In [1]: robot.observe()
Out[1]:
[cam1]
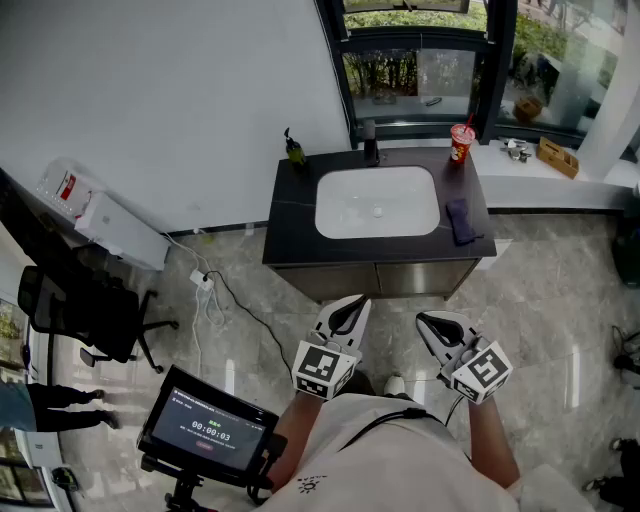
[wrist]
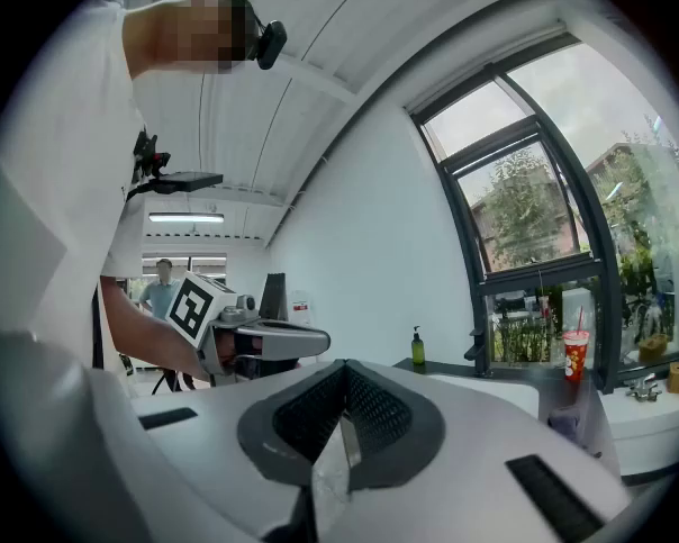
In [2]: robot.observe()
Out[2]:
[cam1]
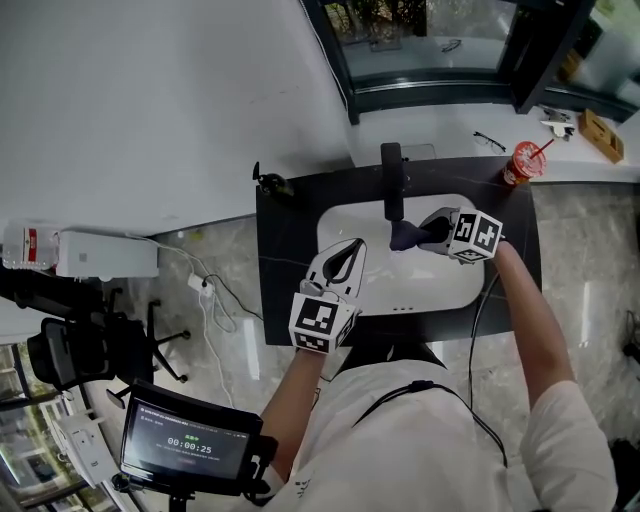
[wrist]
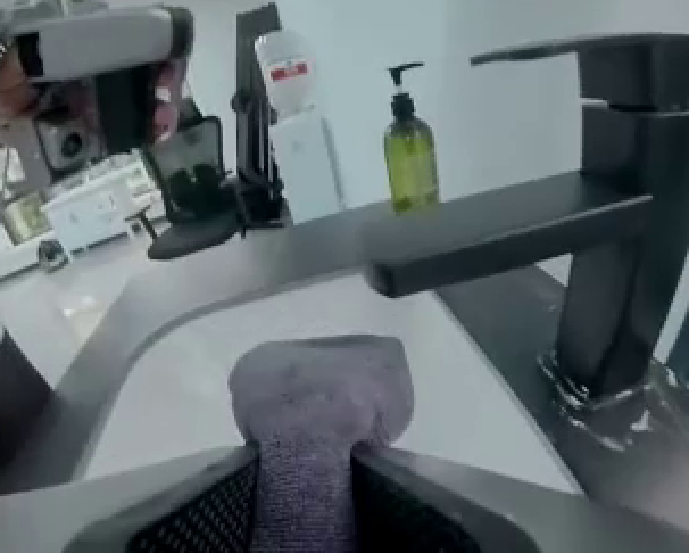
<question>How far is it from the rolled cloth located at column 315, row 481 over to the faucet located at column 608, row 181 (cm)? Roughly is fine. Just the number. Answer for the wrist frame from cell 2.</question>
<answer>15</answer>
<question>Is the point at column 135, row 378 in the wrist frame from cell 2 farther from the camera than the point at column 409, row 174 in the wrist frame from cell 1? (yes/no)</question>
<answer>No</answer>
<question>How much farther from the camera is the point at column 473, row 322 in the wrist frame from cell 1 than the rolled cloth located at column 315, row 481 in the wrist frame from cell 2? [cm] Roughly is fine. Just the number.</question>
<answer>70</answer>
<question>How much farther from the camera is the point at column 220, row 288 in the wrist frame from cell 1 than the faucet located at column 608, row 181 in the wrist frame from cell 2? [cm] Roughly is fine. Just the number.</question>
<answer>7</answer>
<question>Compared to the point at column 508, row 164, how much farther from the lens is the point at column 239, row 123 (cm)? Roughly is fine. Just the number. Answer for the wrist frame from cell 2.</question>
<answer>182</answer>
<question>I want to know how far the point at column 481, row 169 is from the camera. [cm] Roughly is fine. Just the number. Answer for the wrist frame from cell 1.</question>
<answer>81</answer>
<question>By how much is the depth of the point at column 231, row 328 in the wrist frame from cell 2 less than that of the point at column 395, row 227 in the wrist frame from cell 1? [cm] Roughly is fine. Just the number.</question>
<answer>75</answer>
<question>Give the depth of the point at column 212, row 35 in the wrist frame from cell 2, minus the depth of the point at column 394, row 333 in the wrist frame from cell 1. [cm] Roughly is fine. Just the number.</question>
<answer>191</answer>
